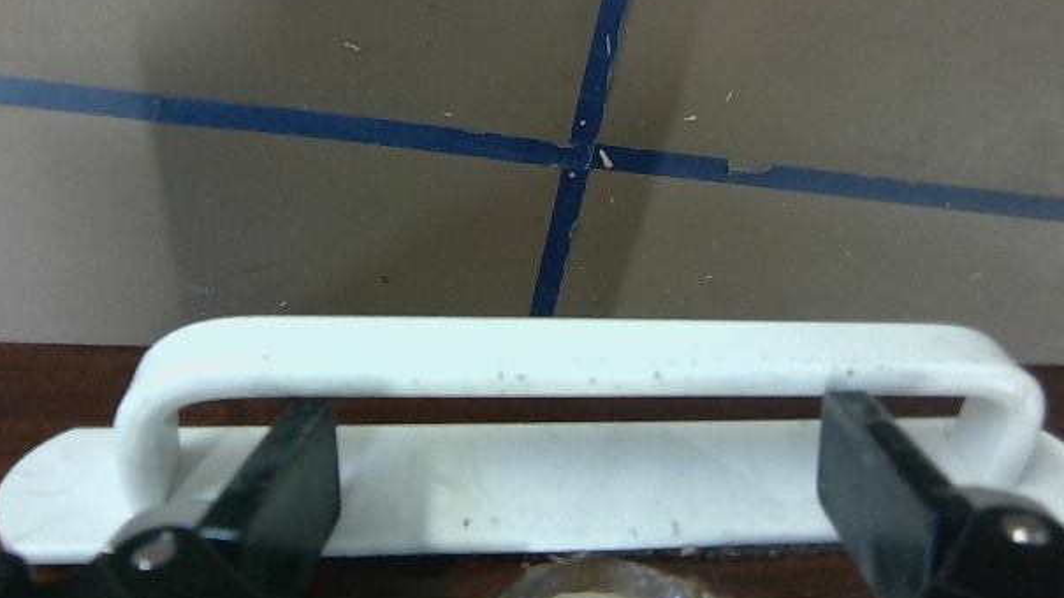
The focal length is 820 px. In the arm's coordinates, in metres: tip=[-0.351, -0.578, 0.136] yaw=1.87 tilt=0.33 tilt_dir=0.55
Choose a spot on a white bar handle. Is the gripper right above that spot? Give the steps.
White bar handle: pixel (574, 359)
Going straight down, the gripper lands at: (522, 116)
Offset right in the picture ≈ -0.002 m
Offset up in the picture ≈ 0.018 m (measured parallel to the ground, though from here the point appears below the landing spot)
Picture right, in the arm's axes = (cos(yaw), sin(yaw)) = (cos(1.87), sin(1.87)) = (-0.295, 0.956)
Picture up, in the arm's axes = (-sin(yaw), cos(yaw)) = (-0.956, -0.295)
Move = offset right * picture right + offset up * picture up = -0.002 * (-0.295, 0.956) + 0.018 * (-0.956, -0.295) = (-0.017, -0.007) m
Target = tip + move = (-0.351, -0.578) + (-0.017, -0.007) = (-0.368, -0.585) m
Distance to move = sqrt((-0.017)^2 + (-0.007)^2) = 0.018 m
Lined up (within 0.02 m)? 0.018 < 0.02, so yes
